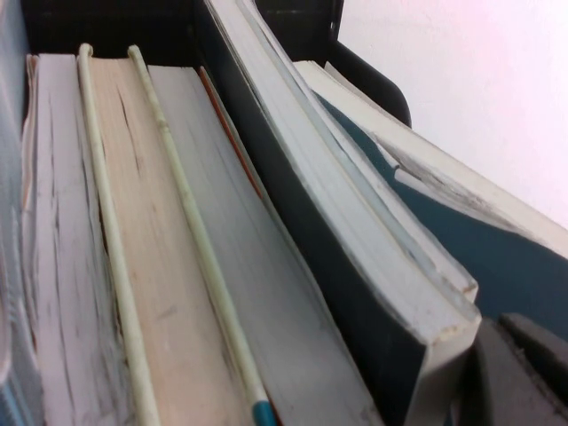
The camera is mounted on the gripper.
* **point (152,136) camera distance:** 20.2 centimetres
* **point (262,336) range from camera:** 13.0 centimetres
* **point (448,132) distance from lens:** 51.8 centimetres
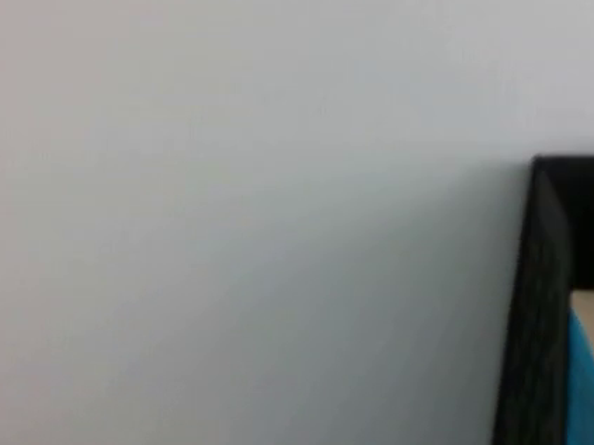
* **point (157,162) camera distance:** 47.8 centimetres
* **point (177,324) range from camera:** 53.2 centimetres
* **point (249,91) distance from lens:** 46.2 centimetres
